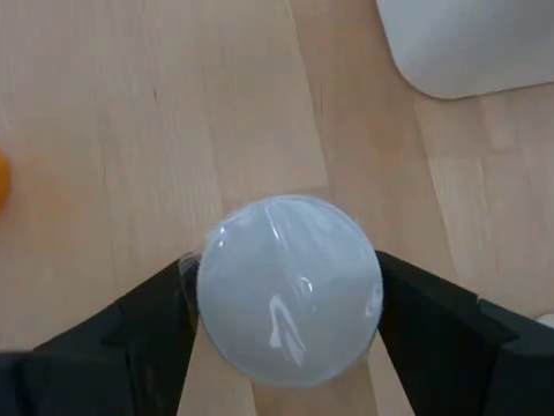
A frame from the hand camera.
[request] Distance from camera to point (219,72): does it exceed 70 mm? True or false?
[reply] true
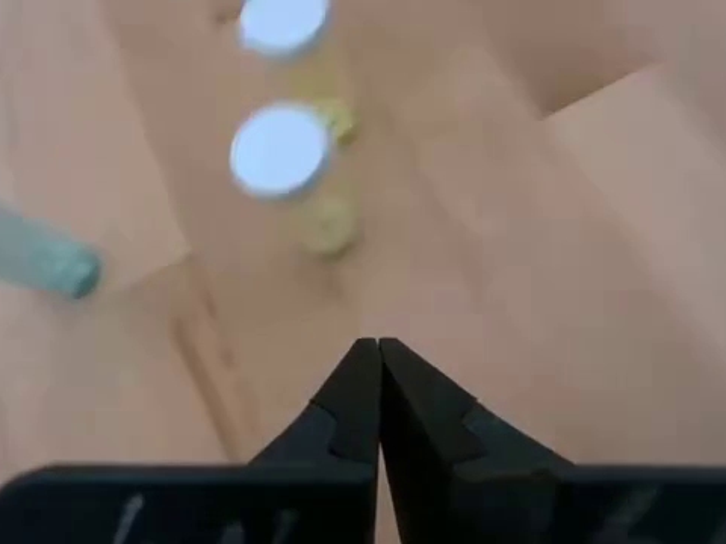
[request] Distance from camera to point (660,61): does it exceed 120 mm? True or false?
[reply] true
